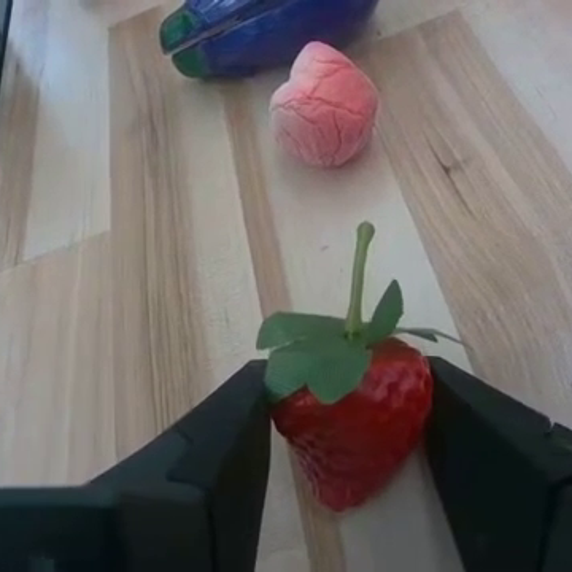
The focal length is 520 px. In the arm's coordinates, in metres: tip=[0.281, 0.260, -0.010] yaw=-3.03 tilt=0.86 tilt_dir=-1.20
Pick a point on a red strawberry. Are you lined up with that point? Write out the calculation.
Red strawberry: at (350, 417)
Where the gripper would land if lowered vertically: (346, 376)
Offset right in the picture ≈ 0.004 m
Offset up in the picture ≈ -0.011 m
Picture right, in the arm's axes = (cos(yaw), sin(yaw)) = (cos(-3.03), sin(-3.03)) = (-0.994, -0.111)
Picture up, in the arm's axes = (-sin(yaw), cos(yaw)) = (0.111, -0.994)
Move = offset right × picture right + offset up × picture up = 0.004 × (-0.994, -0.111) + (-0.011) × (0.111, -0.994) = (-0.005, 0.010) m
Target = tip + move = (0.281, 0.260) + (-0.005, 0.010) = (0.276, 0.270) m
Distance to move = √((-0.005)² + 0.010²) = 0.011 m
Lined up (within 0.02 m)? 0.011 < 0.02, so yes
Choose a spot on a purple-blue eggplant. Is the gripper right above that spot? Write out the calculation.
Purple-blue eggplant: at (264, 29)
Where the gripper would land if lowered vertically: (346, 376)
Offset right in the picture ≈ -0.020 m
Offset up in the picture ≈ 0.109 m
Picture right, in the arm's axes = (cos(yaw), sin(yaw)) = (cos(-3.03), sin(-3.03)) = (-0.994, -0.111)
Picture up, in the arm's axes = (-sin(yaw), cos(yaw)) = (0.111, -0.994)
Move = offset right × picture right + offset up × picture up = -0.020 × (-0.994, -0.111) + 0.109 × (0.111, -0.994) = (0.032, -0.106) m
Target = tip + move = (0.281, 0.260) + (0.032, -0.106) = (0.313, 0.154) m
Distance to move = √(0.032² + (-0.106)²) = 0.111 m
Lined up (within 0.02 m)? 0.111 ≥ 0.02, so no
